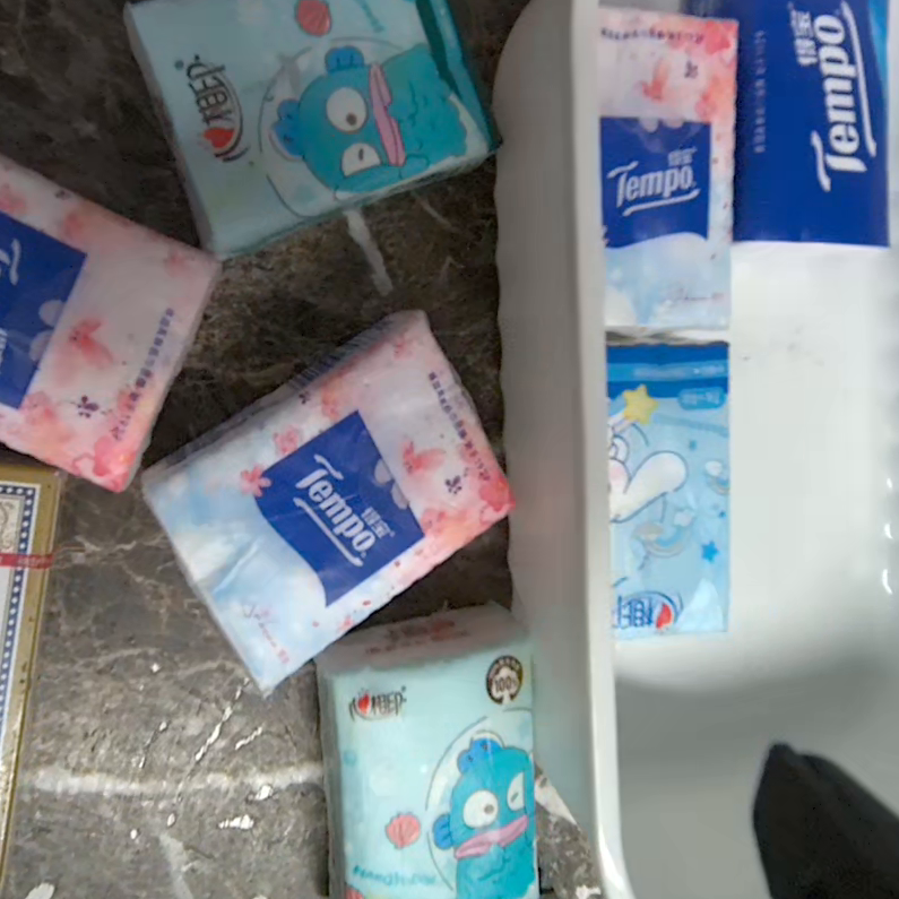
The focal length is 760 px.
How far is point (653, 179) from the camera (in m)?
0.18
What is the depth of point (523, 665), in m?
0.19
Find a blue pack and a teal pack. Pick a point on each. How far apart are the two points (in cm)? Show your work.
Blue pack: at (667, 381), depth ~ 19.3 cm
Teal pack: at (305, 65), depth ~ 16.7 cm
Difference across the image ~ 11.0 cm
Depth difference = 19.3 - 16.7 = 2.6 cm
Distance = sqrt(difference across the image**2 + depth difference**2) = sqrt(11.0**2 + 2.6**2) = 11.3 cm
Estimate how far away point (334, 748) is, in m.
0.18
